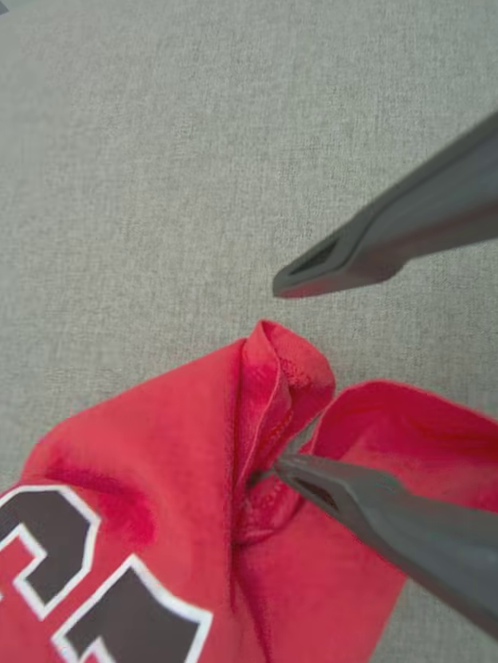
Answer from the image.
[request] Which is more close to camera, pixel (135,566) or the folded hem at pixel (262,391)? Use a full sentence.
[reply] Checking pixel (135,566) against the folded hem at pixel (262,391), the one with less depth is pixel (135,566).
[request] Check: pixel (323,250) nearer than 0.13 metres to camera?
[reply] yes
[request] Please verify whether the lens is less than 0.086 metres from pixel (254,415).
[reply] no
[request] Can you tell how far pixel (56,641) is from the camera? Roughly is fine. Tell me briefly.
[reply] Pixel (56,641) is at a depth of 0.09 metres.
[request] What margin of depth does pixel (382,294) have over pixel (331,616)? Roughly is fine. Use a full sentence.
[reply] Measured from the camera, pixel (382,294) sits behind pixel (331,616) by 0.06 metres.
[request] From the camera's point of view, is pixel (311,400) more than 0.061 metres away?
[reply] yes
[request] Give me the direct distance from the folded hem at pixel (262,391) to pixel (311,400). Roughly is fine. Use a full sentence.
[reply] The real-world distance between the folded hem at pixel (262,391) and pixel (311,400) is approximately 0.02 metres.
